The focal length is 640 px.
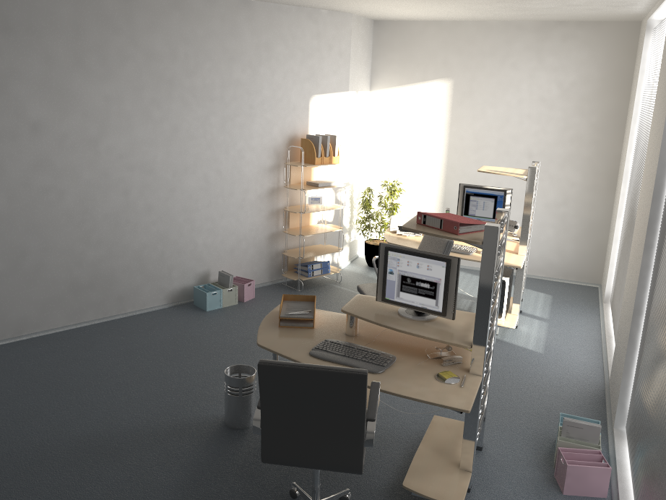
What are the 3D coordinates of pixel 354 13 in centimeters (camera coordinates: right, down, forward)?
(24, -265, 715)

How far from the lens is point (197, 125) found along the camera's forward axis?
6.17 metres

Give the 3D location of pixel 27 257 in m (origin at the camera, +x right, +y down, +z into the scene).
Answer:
(-2.58, 0.06, 5.35)

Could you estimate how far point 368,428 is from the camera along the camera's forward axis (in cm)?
299

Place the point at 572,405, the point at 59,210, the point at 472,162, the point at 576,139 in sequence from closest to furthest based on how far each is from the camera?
the point at 572,405 < the point at 59,210 < the point at 576,139 < the point at 472,162

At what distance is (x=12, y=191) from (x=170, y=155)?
57.1 inches

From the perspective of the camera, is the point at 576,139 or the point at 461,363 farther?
the point at 576,139

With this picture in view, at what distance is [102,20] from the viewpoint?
210 inches

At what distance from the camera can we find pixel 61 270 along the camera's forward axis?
5577 mm

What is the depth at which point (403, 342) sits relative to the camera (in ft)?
12.8

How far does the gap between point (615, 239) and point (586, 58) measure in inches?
81.4

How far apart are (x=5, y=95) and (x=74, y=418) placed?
259 centimetres

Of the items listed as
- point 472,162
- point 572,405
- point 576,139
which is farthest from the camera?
point 472,162

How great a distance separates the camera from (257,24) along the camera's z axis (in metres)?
6.37

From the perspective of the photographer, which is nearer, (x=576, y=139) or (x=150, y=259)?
(x=150, y=259)

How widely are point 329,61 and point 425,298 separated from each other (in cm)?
411

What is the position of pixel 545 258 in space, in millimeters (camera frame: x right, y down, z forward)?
(2576, 100, 7820)

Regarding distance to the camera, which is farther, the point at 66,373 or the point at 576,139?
the point at 576,139

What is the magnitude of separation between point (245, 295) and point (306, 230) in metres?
1.05

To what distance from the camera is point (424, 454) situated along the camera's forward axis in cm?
381

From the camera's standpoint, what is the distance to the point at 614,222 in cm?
694

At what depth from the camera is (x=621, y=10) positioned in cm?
603

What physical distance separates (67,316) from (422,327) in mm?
3513
